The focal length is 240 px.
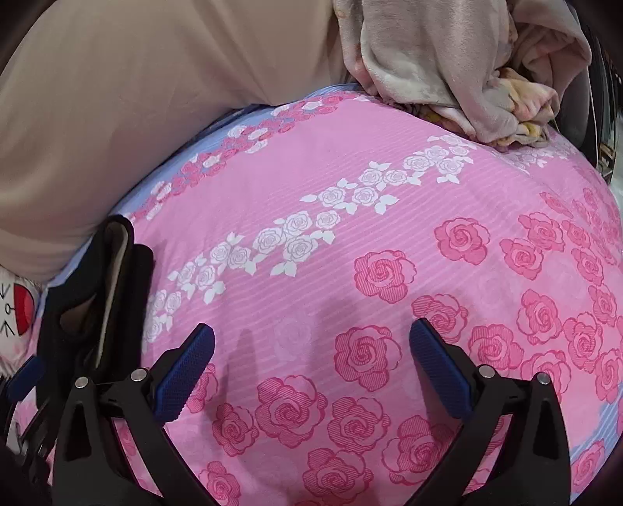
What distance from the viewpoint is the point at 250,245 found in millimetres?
194

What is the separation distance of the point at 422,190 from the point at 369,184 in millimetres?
45

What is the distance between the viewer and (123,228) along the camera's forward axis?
0.194m

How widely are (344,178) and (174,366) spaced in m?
0.192

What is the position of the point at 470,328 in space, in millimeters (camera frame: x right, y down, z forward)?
(81, 38, 98)

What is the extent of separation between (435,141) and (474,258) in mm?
146

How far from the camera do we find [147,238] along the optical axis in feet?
0.931

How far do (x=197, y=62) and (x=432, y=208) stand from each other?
0.429 metres

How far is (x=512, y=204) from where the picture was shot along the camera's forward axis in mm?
126

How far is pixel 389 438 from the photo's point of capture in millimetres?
80

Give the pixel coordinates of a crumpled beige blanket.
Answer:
[448,66]

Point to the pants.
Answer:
(94, 296)

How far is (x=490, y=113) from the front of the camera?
0.194 meters

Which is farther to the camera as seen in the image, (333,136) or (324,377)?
(333,136)

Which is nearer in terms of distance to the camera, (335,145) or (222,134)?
(335,145)

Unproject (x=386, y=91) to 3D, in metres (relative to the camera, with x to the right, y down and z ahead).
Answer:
(0.109, -0.231, 0.273)

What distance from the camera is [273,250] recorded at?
18.0cm

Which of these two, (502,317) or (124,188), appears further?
(124,188)

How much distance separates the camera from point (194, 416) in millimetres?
115
